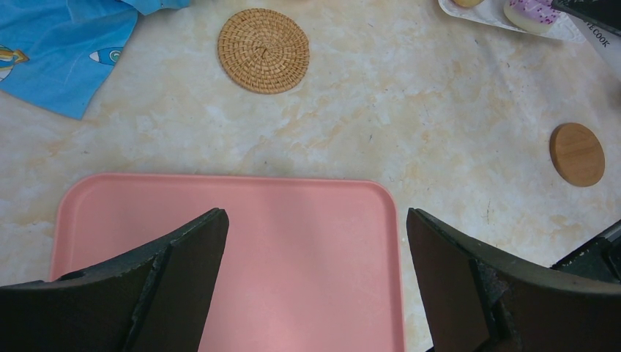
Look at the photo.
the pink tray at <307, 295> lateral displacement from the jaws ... 0.8 cm to the left
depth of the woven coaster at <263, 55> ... 33.4 cm
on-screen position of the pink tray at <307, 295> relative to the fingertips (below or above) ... Below
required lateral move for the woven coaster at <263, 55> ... Left
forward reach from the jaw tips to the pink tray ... 2.7 cm
